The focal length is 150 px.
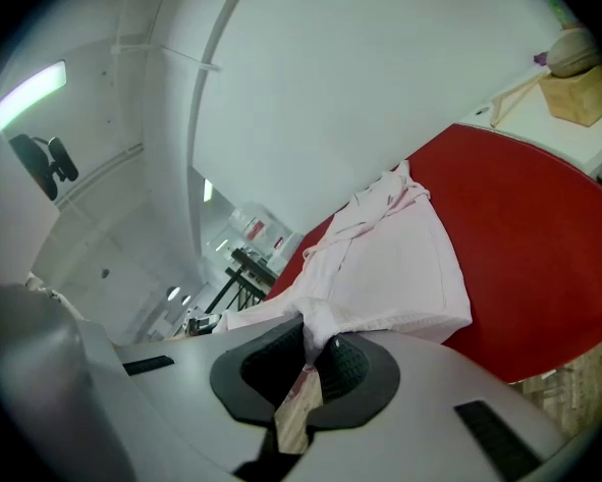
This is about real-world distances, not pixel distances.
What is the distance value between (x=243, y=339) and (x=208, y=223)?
4.607 m

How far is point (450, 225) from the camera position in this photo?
0.664 feet

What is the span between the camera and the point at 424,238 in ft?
0.768

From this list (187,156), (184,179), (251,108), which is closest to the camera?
(251,108)

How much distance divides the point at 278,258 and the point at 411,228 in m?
0.935

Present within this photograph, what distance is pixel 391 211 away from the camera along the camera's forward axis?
1.272 feet

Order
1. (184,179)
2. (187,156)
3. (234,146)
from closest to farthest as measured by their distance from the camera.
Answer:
(234,146), (187,156), (184,179)

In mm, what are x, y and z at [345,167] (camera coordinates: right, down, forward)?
(239, -398, 761)

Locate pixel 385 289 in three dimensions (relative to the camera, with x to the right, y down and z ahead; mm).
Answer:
(149, 88, 243)

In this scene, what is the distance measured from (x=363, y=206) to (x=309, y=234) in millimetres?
592

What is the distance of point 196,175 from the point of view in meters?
1.543

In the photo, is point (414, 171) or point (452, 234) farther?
point (414, 171)

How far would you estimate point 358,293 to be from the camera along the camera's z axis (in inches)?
11.75

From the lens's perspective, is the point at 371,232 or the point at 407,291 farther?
the point at 371,232

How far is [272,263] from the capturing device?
121.8 cm

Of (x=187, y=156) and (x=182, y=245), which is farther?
(x=182, y=245)

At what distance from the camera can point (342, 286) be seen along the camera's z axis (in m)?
0.361

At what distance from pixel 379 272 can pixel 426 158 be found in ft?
1.612

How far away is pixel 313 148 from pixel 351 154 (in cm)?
21.7

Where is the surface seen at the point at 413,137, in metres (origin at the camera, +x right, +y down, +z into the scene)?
(0.495, -0.467, 0.506)

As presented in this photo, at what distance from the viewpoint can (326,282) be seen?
44.1cm

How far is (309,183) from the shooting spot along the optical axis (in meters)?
0.934

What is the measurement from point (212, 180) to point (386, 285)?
1.669 m
